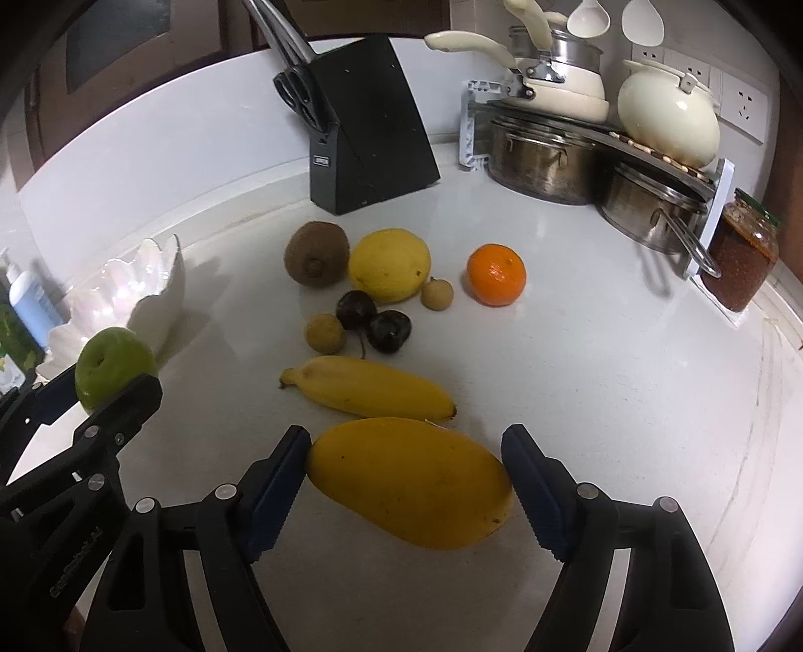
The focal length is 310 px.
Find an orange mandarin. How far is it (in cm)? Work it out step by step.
Location: (495, 275)
Edge pixels: (496, 243), (496, 306)
Size in the image = 306 - 243 = 63 px
Actual size: about 4.6 cm
Depth = focal length * actual size / size in the image = 310 * 4.6 / 63 = 22.6 cm
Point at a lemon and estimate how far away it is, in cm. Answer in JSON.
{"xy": [389, 265], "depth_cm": 20.1}
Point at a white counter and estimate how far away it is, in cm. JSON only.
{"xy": [601, 351], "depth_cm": 19.6}
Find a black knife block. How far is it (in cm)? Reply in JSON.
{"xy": [366, 136], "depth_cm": 29.6}
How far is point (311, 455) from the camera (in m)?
0.10
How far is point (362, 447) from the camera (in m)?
0.10
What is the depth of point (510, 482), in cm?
9.4
